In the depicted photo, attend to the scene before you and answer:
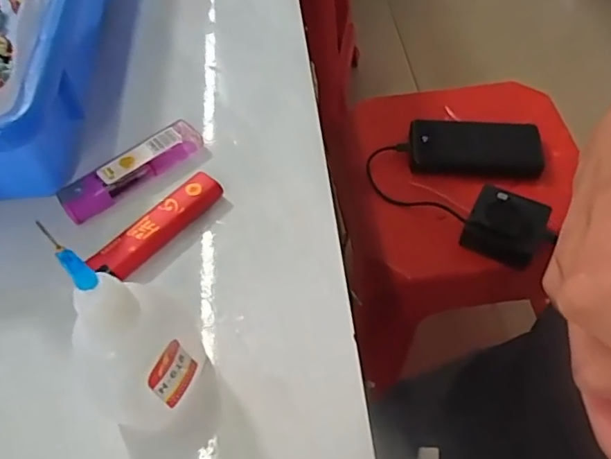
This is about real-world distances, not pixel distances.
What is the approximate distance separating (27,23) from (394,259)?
1.445ft

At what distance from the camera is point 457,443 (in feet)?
1.219

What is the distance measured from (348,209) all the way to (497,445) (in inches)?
13.49

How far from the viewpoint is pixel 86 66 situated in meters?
0.322

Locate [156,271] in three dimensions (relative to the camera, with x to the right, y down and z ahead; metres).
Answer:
(-0.070, 0.020, 0.260)

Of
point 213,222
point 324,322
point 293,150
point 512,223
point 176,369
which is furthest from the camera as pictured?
point 512,223

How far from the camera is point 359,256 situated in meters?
0.622

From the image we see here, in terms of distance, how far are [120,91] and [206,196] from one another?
0.370 feet

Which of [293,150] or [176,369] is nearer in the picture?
[176,369]

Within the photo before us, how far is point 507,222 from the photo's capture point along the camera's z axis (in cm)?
57.5

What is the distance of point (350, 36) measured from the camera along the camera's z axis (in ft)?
4.509

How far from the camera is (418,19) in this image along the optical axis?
1.929 metres

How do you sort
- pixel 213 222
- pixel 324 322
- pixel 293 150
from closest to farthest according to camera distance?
pixel 324 322 → pixel 213 222 → pixel 293 150

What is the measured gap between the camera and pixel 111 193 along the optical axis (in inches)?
11.08

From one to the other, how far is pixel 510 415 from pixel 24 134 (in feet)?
1.104

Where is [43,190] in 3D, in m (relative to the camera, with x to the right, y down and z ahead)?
(-0.135, -0.020, 0.286)

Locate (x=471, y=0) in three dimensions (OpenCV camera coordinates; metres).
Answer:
(0.595, -0.821, 1.983)

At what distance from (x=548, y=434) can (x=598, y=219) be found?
24.8cm

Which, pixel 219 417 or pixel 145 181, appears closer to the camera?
pixel 219 417

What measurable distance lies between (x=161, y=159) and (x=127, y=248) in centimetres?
5.9

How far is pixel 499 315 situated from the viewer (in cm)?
66.5

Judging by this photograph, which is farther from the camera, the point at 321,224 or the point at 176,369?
the point at 321,224

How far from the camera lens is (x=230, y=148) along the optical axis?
311mm
